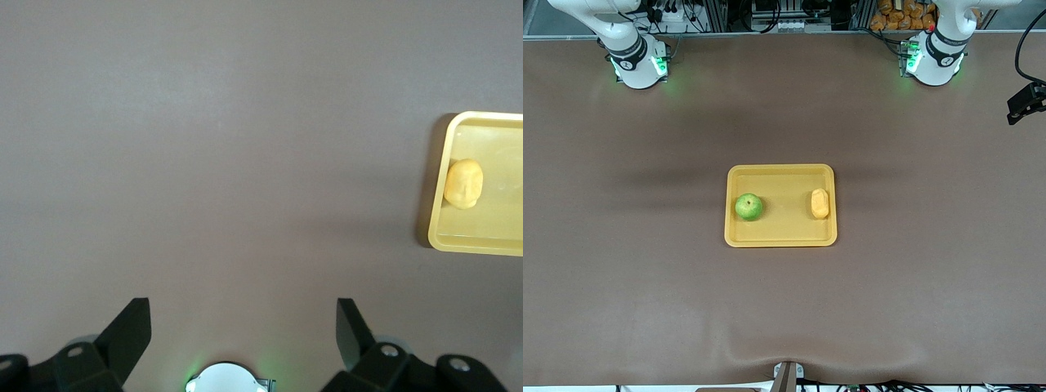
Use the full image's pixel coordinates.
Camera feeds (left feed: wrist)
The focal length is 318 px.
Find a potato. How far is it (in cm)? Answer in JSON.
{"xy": [464, 184], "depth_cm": 54.8}
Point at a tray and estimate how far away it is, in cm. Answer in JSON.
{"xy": [482, 240], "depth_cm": 61.0}
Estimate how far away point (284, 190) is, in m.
0.618
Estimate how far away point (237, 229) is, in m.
0.640
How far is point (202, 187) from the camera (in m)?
0.627
